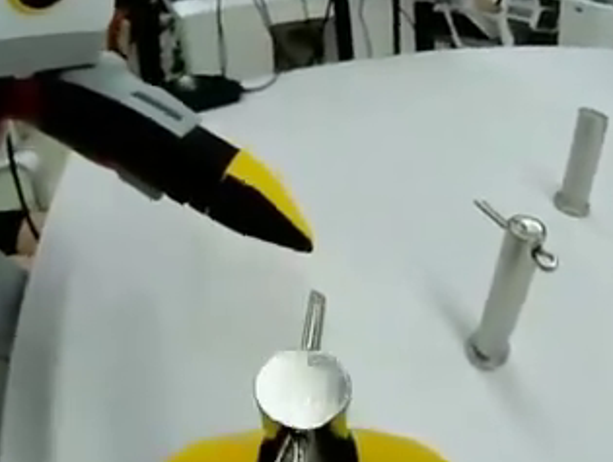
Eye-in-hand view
> How far into the scene is point x=596, y=28, counting from the camera in inches? Round it.
90 in.
> From the camera, how far is point x=438, y=225 in inches? Round it.
9 in.
> What distance is there between point x=438, y=225 and point x=236, y=250 in inches? Round it.
4 in.
> camera to point x=4, y=24 distance pls
Use inches. Round it.
4 in.
